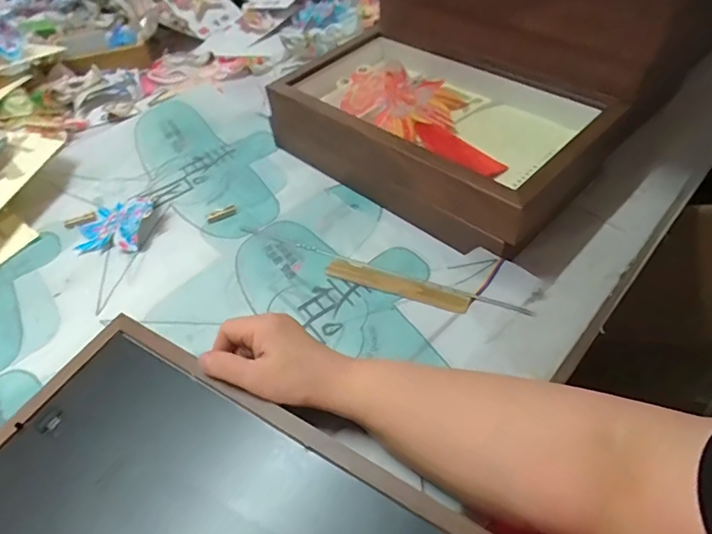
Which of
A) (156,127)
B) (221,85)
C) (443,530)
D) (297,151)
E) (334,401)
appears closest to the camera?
(443,530)

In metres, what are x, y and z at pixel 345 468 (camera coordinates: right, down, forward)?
(-0.007, 0.136, 0.335)

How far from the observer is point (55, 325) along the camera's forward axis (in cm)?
50.1

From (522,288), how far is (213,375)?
28.4cm

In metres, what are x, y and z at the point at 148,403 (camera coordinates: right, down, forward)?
(-0.161, 0.106, 0.386)

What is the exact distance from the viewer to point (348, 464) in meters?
0.336

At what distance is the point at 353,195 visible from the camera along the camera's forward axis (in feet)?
1.908

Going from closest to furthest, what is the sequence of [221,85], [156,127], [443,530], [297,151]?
1. [443,530]
2. [297,151]
3. [156,127]
4. [221,85]

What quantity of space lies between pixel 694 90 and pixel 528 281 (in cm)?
29.0

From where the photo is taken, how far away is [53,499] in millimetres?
346

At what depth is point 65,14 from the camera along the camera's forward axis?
1.048 meters

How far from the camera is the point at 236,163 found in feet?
2.142

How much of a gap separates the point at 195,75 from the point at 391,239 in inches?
20.60

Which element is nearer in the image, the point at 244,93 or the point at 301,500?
the point at 301,500

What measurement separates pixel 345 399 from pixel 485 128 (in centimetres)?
38.1

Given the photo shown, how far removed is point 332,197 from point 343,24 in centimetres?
49.4

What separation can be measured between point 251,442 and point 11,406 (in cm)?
24.5

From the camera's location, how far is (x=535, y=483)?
307 mm

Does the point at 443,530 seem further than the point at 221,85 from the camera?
No

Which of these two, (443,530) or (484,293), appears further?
(484,293)

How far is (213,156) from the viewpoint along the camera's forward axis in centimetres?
66.9

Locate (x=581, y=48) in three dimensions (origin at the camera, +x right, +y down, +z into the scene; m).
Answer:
(0.215, -0.208, 0.472)

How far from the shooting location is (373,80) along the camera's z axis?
61.7cm
